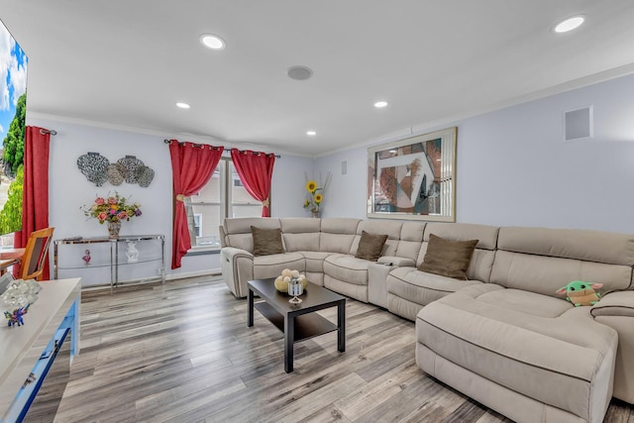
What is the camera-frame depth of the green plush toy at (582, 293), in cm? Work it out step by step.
Edges: (556, 291), (600, 297)
True span across the line of sight ≈ 33.2 cm
Span in pixels = √((600 - 556)² + (297 - 291)²) = 44 px
Focal length ≈ 270 px
Distance = focal length × true span / span in pixels = 270 × 33.2 / 44 = 203.7 cm
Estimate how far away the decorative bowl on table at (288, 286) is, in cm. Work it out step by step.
Edges: (299, 271), (289, 301)
True span across the line of sight ≈ 28.0 cm
Span in pixels = √((299 - 289)² + (301 - 271)²) = 32 px
Distance = focal length × true span / span in pixels = 270 × 28.0 / 32 = 236.2 cm
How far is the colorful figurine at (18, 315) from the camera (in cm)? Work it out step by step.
Edges: (3, 312), (31, 304)
True span across the line of sight ≈ 13.0 cm
Span in pixels = √((31 - 3)² + (312 - 304)²) = 29 px
Distance = focal length × true span / span in pixels = 270 × 13.0 / 29 = 121.0 cm
